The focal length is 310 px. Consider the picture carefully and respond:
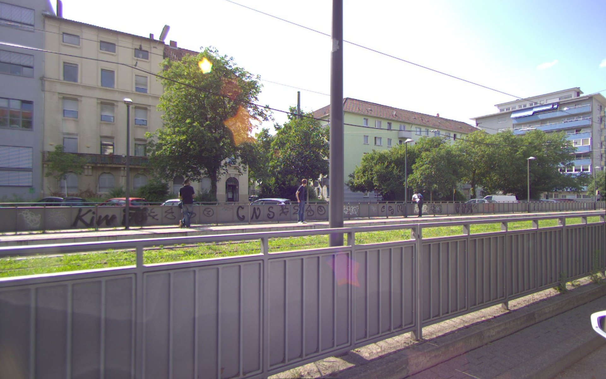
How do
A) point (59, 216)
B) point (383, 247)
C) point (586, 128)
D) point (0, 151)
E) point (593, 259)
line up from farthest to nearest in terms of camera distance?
point (586, 128) > point (0, 151) > point (59, 216) > point (383, 247) > point (593, 259)

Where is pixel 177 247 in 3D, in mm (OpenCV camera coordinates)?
(-3555, 1496, 8638)

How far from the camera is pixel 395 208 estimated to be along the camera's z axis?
61.7 ft

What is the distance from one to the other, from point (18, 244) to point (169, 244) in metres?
3.61

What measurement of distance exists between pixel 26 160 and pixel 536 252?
38861 millimetres

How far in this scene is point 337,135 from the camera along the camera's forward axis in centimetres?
243

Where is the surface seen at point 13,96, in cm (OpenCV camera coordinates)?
(-2710, -847, 2888)

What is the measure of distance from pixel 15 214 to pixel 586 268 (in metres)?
14.4

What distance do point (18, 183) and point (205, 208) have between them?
2758 centimetres

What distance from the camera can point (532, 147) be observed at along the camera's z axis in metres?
48.9

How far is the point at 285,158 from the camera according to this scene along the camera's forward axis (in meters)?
25.3

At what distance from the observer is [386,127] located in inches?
2119

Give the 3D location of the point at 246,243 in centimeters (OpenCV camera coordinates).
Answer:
(-176, 149, 929)

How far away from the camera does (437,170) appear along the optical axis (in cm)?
3250

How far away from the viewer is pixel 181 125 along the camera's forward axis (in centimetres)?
2255

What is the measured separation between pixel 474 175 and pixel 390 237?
4043 cm

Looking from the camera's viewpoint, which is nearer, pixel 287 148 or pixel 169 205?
pixel 169 205

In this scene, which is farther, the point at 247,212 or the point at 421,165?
the point at 421,165

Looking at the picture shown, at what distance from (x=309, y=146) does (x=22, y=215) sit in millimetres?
18218

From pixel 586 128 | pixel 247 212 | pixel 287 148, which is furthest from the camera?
pixel 586 128

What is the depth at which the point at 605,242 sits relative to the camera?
16.1ft

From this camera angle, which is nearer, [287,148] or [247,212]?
[247,212]

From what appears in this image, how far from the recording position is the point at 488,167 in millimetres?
43425
